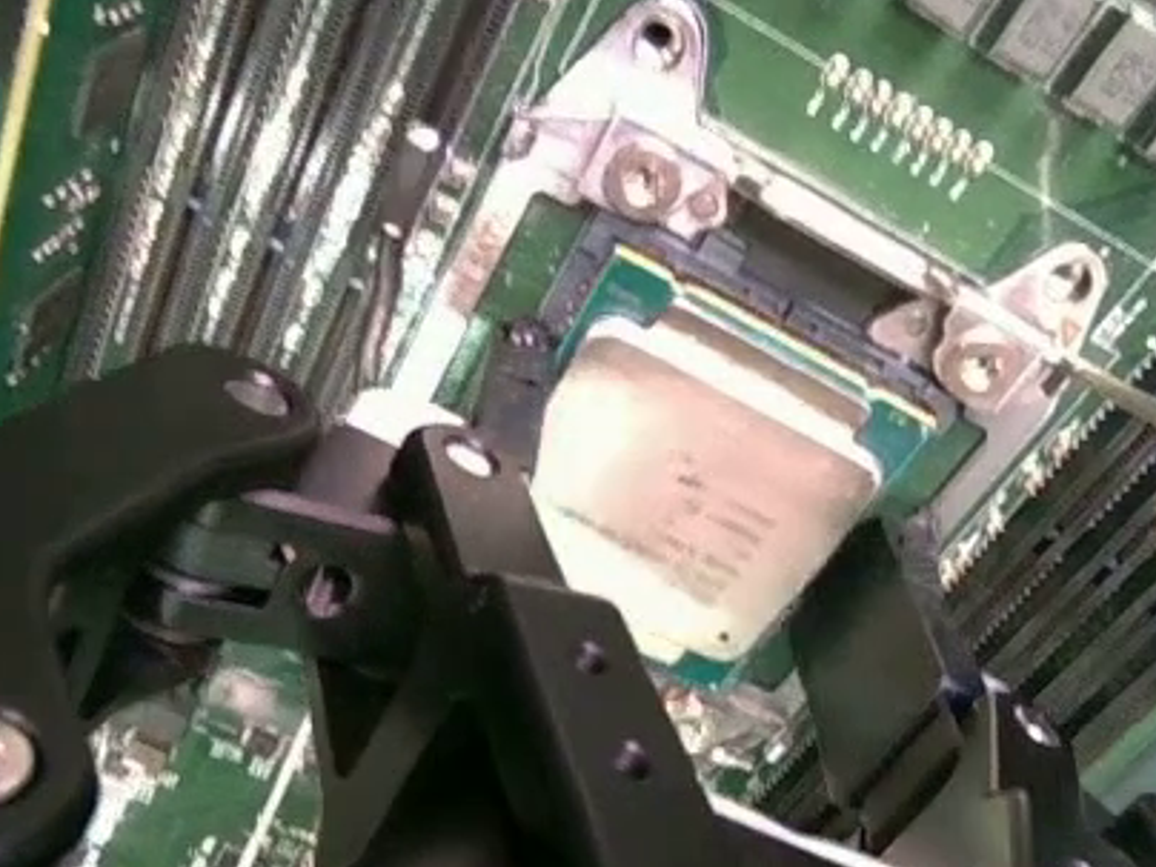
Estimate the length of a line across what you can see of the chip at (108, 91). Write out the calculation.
True span ≈ 1.1 cm
Edges: (96, 134), (126, 32)
Span in the image = √((126 − 96)² + (134 − 32)²) = 106 px
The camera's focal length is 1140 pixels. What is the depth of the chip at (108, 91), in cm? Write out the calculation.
Depth = focal length × true span / span in the image = 1140 × 1.1 / 106 = 11.8 cm
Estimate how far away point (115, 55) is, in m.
0.112
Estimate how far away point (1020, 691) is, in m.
0.169
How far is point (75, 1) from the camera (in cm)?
9.8
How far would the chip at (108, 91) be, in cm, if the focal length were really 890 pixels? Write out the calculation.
Depth = focal length × true span / span in the image = 890 × 1.1 / 106 = 9.2 cm
